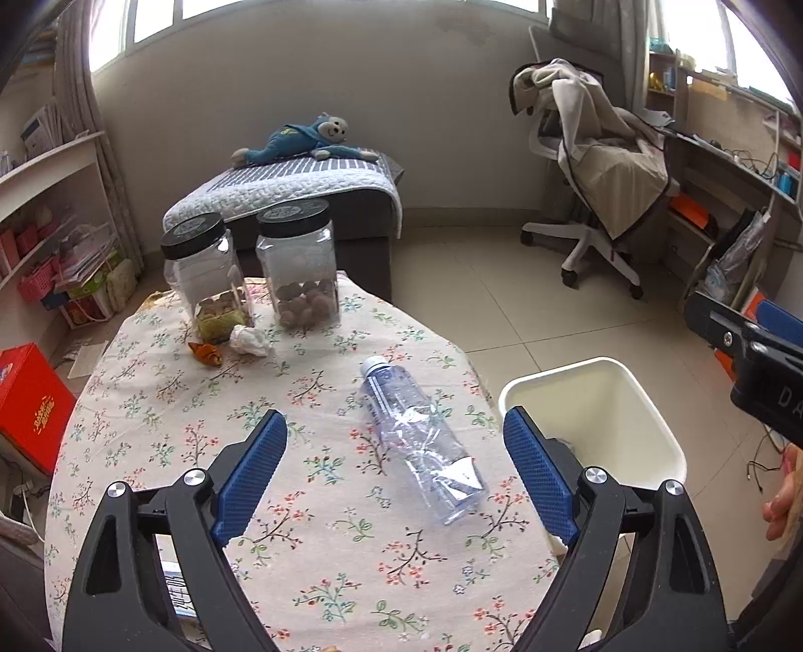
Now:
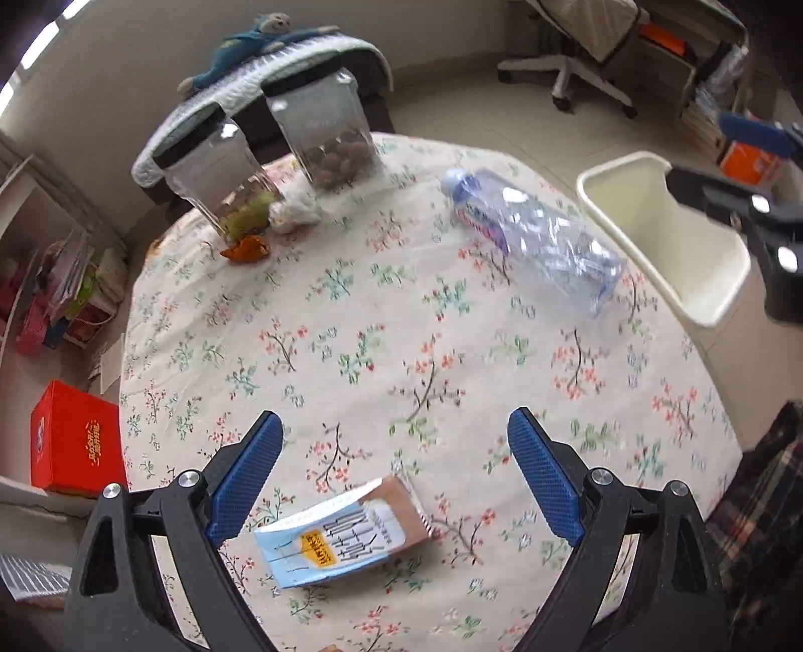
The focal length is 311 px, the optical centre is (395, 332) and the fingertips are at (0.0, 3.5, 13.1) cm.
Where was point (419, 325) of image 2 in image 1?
[293, 479]
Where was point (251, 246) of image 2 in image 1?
[209, 352]
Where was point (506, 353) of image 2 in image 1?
[348, 528]
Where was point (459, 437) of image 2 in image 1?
[284, 570]
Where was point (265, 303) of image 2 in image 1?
[201, 404]
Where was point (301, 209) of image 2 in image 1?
[252, 342]
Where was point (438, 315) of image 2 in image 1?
[310, 477]
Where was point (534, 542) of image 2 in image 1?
out of view
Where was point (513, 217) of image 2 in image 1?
[401, 419]
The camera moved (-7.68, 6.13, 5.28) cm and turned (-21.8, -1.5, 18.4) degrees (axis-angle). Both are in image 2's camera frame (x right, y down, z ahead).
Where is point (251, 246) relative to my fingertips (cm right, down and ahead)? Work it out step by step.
In image 1: (209, 352)
Lens distortion: too large to triangulate
Estimated depth ≈ 30.4 cm
Right of the camera ≈ -15.7 cm
Down from the camera ≈ -9.4 cm
From the fingertips = (right, down, depth) − fingertips = (-15.7, -9.4, 30.4) − (0.0, 3.5, 13.1) = (-15.7, -12.9, 17.3) cm
Between the fingers? no
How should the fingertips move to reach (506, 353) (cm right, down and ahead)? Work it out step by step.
In image 1: (348, 528)
Lens distortion: large, but it mostly cancels out here
Corrected for the turn = (348, 528) rotated by (21.8, 1.5, -18.4) degrees = (400, 393)
Disparity in x = 400 − 506 = -106 px
Pixels from centre = 400 − 395 = 5 px
Depth = (focal length × move right − pixels from centre × move ahead) ÷ disparity = (311 × (-7.68) − 5 × 5.28) ÷ (-106) = (-2388.48 − 26.4) ÷ (-106) = -2414.88 ÷ (-106) = 22.8 cm
Right of the camera ≈ 8.5 cm
Down from the camera ≈ 1.6 cm
From the fingertips = (right, down, depth) − fingertips = (8.5, 1.6, 22.8) − (0.0, 3.5, 13.1) = (8.5, -1.9, 9.7) cm
Between the fingers? no
